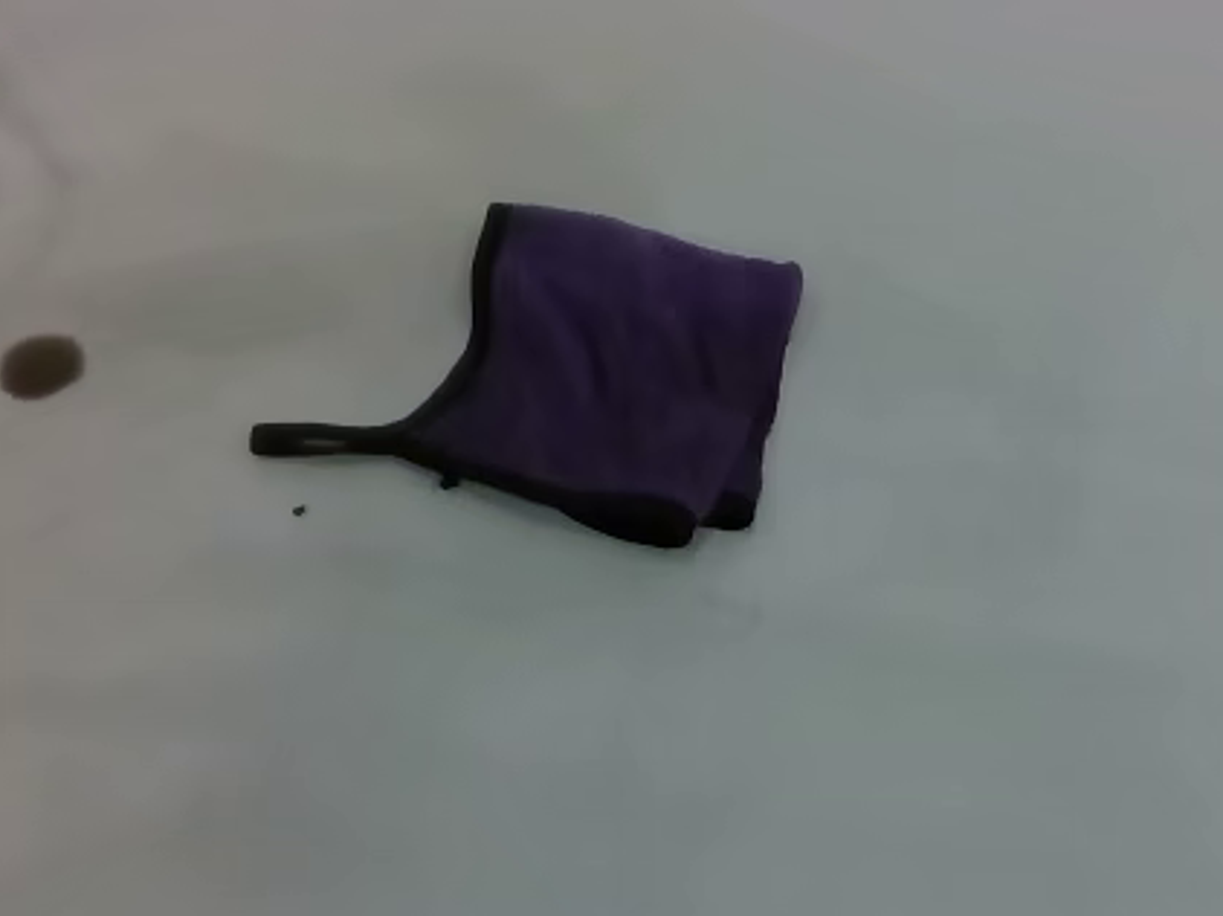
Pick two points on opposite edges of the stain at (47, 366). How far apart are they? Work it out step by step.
Physical span ≈ 2.7 cm
Edge pixels: (1, 366), (82, 366)
Span in the image = 82 - 1 = 81 px
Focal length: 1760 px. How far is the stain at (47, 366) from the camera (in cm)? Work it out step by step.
Depth = focal length · physical span / span in the image = 1760 · 2.7 / 81 = 58.7 cm
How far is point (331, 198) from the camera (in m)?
0.641
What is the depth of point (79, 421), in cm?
58.6
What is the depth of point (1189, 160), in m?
0.663
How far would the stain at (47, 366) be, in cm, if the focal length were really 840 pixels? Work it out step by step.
Depth = focal length · physical span / span in the image = 840 · 2.7 / 81 = 28.0 cm
